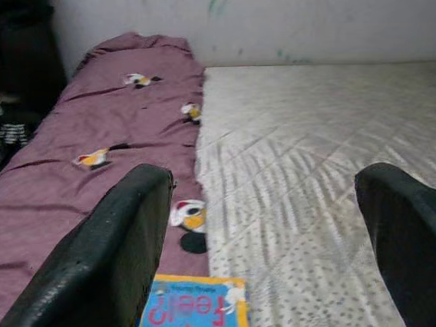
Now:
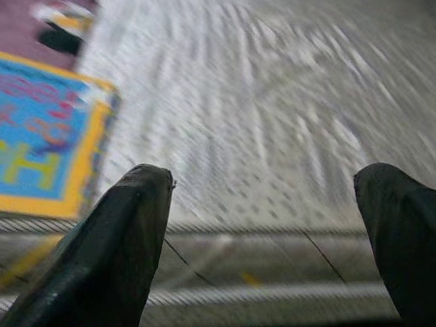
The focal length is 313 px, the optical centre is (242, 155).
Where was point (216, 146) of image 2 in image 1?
[332, 321]
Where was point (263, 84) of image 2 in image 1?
[351, 241]
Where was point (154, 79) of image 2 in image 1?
[265, 258]
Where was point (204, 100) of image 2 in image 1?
[310, 272]
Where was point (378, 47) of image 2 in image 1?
[434, 160]
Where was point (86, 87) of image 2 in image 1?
[227, 289]
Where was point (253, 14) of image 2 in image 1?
[318, 158]
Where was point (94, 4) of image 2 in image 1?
[201, 190]
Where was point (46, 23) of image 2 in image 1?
[181, 228]
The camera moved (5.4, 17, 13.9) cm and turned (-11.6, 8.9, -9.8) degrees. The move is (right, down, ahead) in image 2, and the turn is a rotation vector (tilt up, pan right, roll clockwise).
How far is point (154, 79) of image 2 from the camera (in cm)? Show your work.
In image 1: (265, 258)
Lens distortion: small
With the camera's turn undone = (265, 258) rotated by (11.6, -8.9, 9.8) degrees = (205, 190)
Disparity in y = 190 - 79 = 111 px
Pixels from centre = 190 - 155 = 35 px
Depth = (focal length · move down - pixels from centre · move ahead) / disparity = (313 · 17 - 35 · 13.9) / 111 = (5321 - 486.5) / 111 = 4834.5 / 111 = 43.6 cm
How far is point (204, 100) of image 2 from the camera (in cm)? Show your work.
In image 1: (310, 272)
Lens distortion: small
With the camera's turn undone = (310, 272) rotated by (11.6, -8.9, 9.8) degrees = (244, 208)
Disparity in y = 208 - 100 = 108 px
Pixels from centre = 208 - 155 = 53 px
Depth = (focal length · move down - pixels from centre · move ahead) / disparity = (313 · 17 - 53 · 13.9) / 108 = (5321 - 736.7) / 108 = 4584.3 / 108 = 42.4 cm
